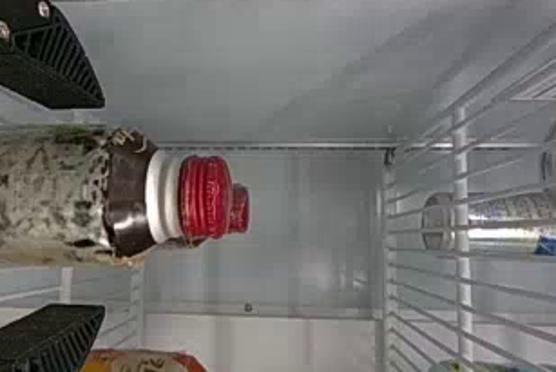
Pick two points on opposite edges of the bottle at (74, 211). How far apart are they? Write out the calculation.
Real span ≈ 5.8 cm
Edges: (74, 126), (74, 264)
Span in pixels = 264 − 126 = 138 px
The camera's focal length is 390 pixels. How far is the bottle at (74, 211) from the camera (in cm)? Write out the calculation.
Distance = focal length × real span / span in pixels = 390 × 5.8 / 138 = 16.4 cm
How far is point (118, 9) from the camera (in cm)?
18.4
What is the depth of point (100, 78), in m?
0.262
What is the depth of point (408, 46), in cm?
21.4
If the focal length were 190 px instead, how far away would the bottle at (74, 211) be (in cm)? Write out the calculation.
Distance = focal length × real span / span in pixels = 190 × 5.8 / 138 = 8.0 cm
